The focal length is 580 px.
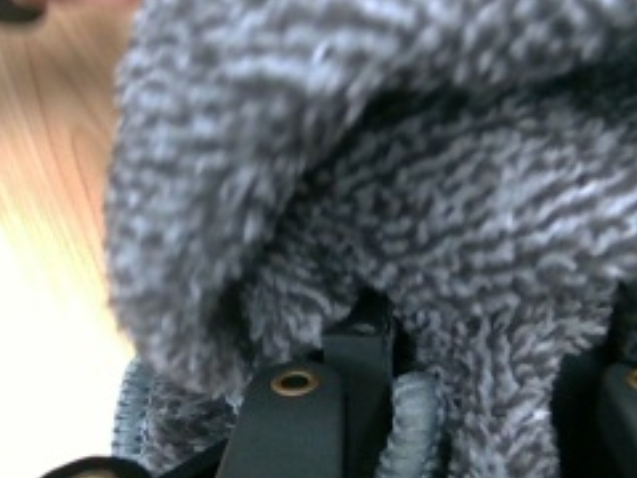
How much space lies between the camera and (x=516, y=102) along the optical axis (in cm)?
6.6

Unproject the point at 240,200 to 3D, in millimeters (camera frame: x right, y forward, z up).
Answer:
(-9, 74, 5)

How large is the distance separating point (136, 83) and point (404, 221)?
36 millimetres

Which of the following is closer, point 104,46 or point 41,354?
point 41,354

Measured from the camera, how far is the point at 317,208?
0.258 feet

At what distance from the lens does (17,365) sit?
18.4 centimetres

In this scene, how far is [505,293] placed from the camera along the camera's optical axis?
7.0 cm

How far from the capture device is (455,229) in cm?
7.1

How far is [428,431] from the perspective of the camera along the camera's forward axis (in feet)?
0.251

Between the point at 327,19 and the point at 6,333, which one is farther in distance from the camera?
the point at 6,333

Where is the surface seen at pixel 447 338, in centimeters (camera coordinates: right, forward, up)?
(1.8, 7.6, -1.4)

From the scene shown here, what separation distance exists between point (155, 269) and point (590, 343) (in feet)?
0.190

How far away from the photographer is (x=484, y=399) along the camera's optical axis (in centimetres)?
7.1

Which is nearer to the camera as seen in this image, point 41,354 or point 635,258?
point 635,258

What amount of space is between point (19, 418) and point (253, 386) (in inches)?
5.28

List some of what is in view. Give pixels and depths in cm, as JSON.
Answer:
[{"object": "grey cloth", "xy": [455, 179], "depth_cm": 6.9}]

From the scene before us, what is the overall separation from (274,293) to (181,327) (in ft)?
0.044

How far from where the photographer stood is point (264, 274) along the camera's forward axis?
0.083 meters
